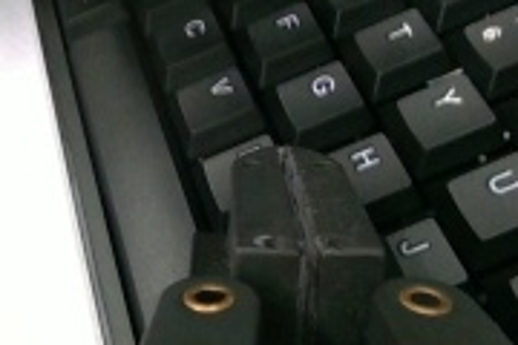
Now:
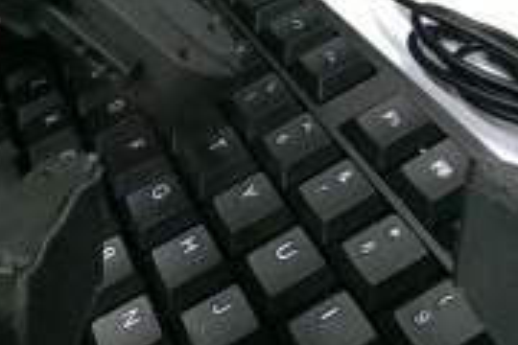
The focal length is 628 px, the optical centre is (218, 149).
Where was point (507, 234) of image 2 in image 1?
out of view
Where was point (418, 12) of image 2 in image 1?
out of view
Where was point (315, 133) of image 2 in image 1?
out of view
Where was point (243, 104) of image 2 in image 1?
out of view
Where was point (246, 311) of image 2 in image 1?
[447, 256]
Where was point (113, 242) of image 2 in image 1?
[261, 144]
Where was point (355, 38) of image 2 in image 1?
out of view
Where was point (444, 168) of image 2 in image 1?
out of view
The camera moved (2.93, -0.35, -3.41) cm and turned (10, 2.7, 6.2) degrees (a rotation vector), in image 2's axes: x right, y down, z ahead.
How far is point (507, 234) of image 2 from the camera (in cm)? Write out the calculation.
Match in image 1: out of view, so can't triangulate
Estimated depth ≈ 8.0 cm
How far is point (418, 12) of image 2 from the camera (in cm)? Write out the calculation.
Match in image 1: out of view, so can't triangulate
Estimated depth ≈ 19.3 cm
